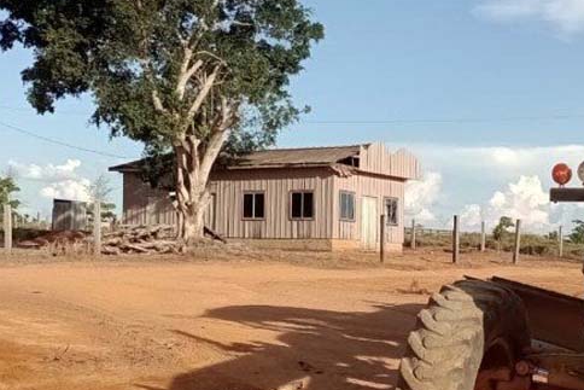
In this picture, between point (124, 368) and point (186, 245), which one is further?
point (186, 245)

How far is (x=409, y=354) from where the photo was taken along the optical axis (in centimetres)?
514

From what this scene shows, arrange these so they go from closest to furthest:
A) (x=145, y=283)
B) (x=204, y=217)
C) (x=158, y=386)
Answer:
(x=158, y=386)
(x=145, y=283)
(x=204, y=217)

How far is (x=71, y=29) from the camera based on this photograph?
1162 inches

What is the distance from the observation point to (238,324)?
512 inches

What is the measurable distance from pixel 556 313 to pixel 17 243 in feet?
99.0

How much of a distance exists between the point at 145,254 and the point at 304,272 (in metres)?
5.93

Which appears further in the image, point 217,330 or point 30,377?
point 217,330

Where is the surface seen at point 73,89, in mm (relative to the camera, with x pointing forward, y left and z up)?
(30810, 6758, 3255)

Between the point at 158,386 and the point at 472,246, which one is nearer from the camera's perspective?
the point at 158,386

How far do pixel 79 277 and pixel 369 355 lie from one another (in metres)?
10.1

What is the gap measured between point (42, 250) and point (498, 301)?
23.4 metres

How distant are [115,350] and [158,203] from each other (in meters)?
27.7

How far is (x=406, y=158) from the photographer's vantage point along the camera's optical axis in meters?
38.1

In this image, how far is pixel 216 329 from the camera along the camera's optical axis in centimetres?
1244

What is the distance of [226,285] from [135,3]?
42.3 feet

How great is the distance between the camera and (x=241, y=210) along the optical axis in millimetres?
36626

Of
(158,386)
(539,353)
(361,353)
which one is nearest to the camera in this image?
(539,353)

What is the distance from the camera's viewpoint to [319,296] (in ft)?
57.2

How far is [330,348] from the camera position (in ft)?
36.3

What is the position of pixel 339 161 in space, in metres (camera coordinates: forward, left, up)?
(34.63, -1.72, 1.21)

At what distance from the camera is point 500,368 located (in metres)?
5.61

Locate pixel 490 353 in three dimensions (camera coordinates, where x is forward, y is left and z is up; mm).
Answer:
(5716, -1192, -952)
